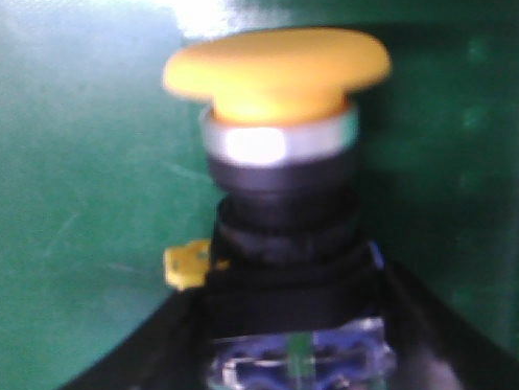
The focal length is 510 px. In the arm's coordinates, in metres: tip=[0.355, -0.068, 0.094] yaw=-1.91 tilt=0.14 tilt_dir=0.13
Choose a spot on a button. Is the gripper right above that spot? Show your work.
Button: at (278, 137)
Spot straight below the gripper: (300, 306)
Offset right in the picture ≈ -0.002 m
Offset up in the picture ≈ 0.044 m
Picture right, in the arm's axes = (cos(yaw), sin(yaw)) = (cos(-1.91), sin(-1.91)) = (-0.333, -0.943)
Picture up, in the arm's axes = (-sin(yaw), cos(yaw)) = (0.943, -0.333)
Move = offset right × picture right + offset up × picture up = -0.002 × (-0.333, -0.943) + 0.044 × (0.943, -0.333) = (0.042, -0.013) m
Goal = tip + move = (0.355, -0.068) + (0.042, -0.013) = (0.397, -0.081) m
Distance to move = √(0.042² + (-0.013)²) = 0.044 m
Lined up (within 0.02 m)? 0.044 ≥ 0.02, so no
